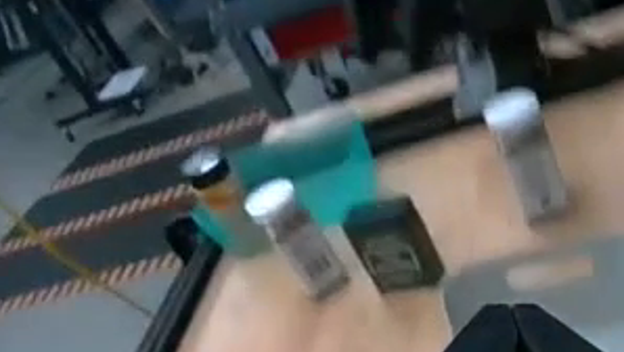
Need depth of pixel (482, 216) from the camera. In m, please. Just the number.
0.617
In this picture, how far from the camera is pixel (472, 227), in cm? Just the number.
60.9
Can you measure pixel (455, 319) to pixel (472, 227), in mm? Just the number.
183
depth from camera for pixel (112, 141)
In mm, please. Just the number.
4296
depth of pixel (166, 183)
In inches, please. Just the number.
131.8
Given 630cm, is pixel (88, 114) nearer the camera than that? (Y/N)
Y
